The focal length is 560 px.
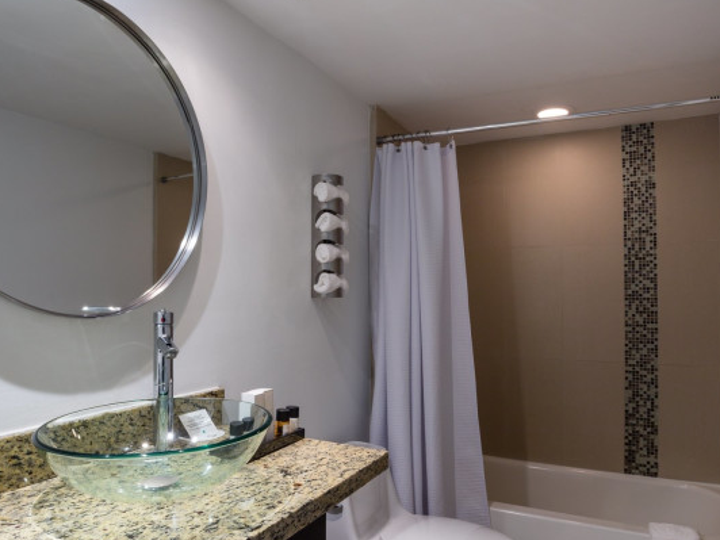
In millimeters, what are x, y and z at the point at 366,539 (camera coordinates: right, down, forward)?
(22, 990, 2015)

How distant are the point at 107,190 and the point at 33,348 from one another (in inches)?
17.0

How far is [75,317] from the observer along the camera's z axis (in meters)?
1.29

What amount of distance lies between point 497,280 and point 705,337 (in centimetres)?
115

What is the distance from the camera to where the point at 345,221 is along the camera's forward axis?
2373 mm

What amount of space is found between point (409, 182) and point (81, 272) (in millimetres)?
1609

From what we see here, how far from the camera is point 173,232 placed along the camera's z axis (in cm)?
156

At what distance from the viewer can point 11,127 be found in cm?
119

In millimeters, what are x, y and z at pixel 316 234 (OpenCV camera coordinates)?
(-177, -139, 2238)

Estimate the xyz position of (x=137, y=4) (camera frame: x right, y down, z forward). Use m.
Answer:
(-0.59, -0.70, 1.48)

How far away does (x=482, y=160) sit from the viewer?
356 cm

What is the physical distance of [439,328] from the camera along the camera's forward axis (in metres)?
2.54

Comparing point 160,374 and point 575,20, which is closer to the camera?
point 160,374

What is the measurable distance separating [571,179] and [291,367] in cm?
214

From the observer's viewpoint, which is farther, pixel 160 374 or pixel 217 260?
pixel 217 260

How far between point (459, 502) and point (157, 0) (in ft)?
7.39

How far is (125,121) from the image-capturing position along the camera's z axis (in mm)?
1460

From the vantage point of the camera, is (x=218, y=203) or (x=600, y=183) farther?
(x=600, y=183)

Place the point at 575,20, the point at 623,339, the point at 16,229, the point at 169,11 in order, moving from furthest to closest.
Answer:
the point at 623,339 > the point at 575,20 > the point at 169,11 > the point at 16,229

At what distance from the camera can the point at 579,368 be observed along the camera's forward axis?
327 centimetres

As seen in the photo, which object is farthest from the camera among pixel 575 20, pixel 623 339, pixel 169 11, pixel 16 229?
pixel 623 339

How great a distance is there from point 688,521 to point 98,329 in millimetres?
3062

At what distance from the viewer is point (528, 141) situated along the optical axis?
11.2 feet
